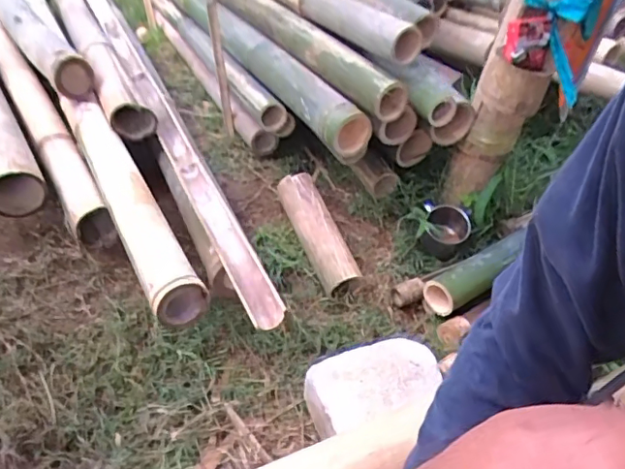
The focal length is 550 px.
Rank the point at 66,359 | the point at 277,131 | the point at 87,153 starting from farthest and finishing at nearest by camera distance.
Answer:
the point at 277,131 > the point at 87,153 > the point at 66,359

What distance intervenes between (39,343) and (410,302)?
1.828 feet

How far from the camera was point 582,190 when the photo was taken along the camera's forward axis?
12.27 inches

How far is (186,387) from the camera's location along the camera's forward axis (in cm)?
76.6

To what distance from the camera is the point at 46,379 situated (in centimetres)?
73.3

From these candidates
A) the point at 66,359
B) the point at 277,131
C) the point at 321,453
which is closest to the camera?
the point at 321,453

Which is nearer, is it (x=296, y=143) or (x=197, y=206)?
(x=197, y=206)

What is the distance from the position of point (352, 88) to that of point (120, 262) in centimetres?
46.3

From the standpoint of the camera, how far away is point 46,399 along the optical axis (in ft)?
2.37

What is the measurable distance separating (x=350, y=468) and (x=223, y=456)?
0.25 metres

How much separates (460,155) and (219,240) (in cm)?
45.4

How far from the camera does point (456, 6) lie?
124.2 cm

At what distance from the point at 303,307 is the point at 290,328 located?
0.05 meters

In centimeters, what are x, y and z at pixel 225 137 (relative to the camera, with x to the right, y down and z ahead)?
(-18.1, -20.3, 114.0)

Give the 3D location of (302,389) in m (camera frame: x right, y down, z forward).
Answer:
(-0.014, 0.224, 0.792)

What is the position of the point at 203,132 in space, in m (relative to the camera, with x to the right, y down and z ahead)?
(-0.228, -0.215, 1.149)

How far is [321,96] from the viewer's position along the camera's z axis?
2.861 feet

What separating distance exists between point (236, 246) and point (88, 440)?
31.2 cm

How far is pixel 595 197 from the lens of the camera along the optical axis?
298 millimetres

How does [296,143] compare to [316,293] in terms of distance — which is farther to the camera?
[296,143]

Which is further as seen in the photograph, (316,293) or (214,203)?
(316,293)

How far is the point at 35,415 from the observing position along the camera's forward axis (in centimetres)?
71.1

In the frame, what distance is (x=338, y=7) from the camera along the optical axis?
1.01 meters
